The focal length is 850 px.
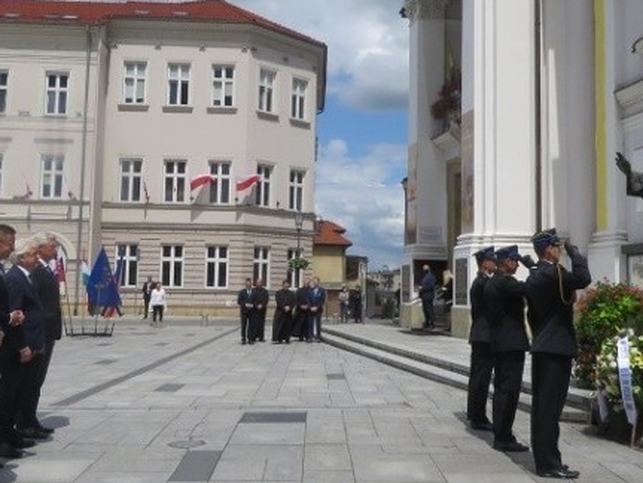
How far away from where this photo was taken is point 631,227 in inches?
733

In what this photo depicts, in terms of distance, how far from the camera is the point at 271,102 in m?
43.4

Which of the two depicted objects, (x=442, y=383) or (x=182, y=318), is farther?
(x=182, y=318)

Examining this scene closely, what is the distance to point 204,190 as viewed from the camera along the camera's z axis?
41.5 m

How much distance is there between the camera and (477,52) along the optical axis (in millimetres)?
21120

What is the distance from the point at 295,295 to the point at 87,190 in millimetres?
20534

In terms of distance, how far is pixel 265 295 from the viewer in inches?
929

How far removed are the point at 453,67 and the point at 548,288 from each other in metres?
21.6

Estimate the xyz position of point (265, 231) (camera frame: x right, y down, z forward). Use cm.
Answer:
(-276, -50, 4247)

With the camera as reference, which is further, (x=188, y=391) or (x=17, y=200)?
(x=17, y=200)

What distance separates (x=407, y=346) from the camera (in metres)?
18.2

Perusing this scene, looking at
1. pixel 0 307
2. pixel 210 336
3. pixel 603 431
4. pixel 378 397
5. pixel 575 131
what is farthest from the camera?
pixel 210 336

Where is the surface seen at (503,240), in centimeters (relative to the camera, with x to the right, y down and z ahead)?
(444, -2, 2046)

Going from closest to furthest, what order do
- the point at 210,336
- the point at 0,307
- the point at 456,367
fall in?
the point at 0,307, the point at 456,367, the point at 210,336

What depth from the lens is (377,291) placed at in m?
57.5

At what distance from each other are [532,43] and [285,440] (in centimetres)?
1557

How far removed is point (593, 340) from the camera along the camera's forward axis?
8.93 m

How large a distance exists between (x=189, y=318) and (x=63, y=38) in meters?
15.0

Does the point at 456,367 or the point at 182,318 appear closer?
the point at 456,367

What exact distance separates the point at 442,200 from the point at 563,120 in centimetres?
692

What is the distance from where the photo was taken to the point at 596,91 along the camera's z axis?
66.1 ft

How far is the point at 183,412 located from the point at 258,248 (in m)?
32.6

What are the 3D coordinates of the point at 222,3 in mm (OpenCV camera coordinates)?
(-5383, -12964, 46068)
